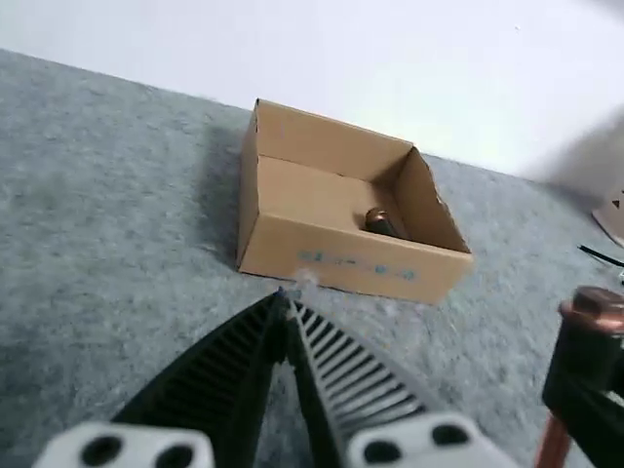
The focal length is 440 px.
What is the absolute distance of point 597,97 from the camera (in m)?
0.52

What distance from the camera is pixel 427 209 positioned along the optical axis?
0.36 m

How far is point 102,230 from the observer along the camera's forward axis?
270 mm

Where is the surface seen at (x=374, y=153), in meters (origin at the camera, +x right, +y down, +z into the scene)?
(0.058, -0.073, 0.404)

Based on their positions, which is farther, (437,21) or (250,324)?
(437,21)

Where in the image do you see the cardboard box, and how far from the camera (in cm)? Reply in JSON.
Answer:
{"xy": [341, 209], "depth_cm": 37.3}

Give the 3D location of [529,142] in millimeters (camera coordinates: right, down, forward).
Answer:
(269, -112, 545)

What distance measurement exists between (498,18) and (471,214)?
7.60 inches

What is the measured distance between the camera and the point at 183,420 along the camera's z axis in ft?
0.27

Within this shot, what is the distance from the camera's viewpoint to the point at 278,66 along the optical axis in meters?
0.43

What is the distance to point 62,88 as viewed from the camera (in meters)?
0.37

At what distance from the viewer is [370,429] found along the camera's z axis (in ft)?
0.26

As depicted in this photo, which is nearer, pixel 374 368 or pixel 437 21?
pixel 374 368

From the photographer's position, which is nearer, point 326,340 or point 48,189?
point 326,340

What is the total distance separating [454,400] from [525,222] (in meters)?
0.28

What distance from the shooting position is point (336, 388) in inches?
3.53

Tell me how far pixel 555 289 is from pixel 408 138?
0.734 feet

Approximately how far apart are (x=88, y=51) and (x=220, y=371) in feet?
1.30
